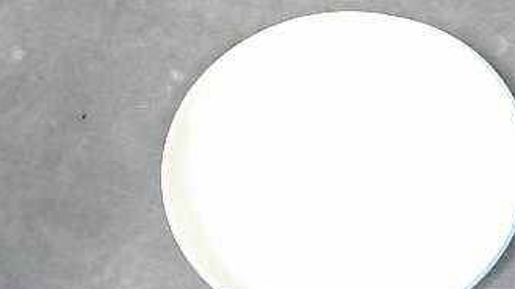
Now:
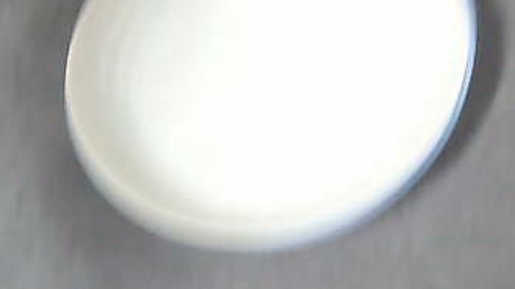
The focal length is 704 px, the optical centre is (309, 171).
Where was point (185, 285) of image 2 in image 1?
[78, 273]
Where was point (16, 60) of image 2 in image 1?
out of view
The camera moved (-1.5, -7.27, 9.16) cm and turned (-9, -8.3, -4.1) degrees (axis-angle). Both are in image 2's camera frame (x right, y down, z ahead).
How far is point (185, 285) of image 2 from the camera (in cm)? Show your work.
Match in image 1: (78, 273)
Lens distortion: small
Without the rotation = (78, 273) rotated by (9, 8.3, 4.1) degrees = (186, 148)
Disparity in y = 148 − 285 = -137 px
Pixels from centre = 148 − 171 = -23 px
Depth = (focal length × move down − pixels from centre × move ahead) ÷ disparity = (704 × (-7.27) − (-23) × 9.16) ÷ (-137) = (-5118.08 − (-210.68)) ÷ (-137) = -4907.4 ÷ (-137) = 35.8 cm
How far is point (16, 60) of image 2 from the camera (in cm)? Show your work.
Match in image 1: out of view, so can't triangulate
Depth ≈ 43.1 cm
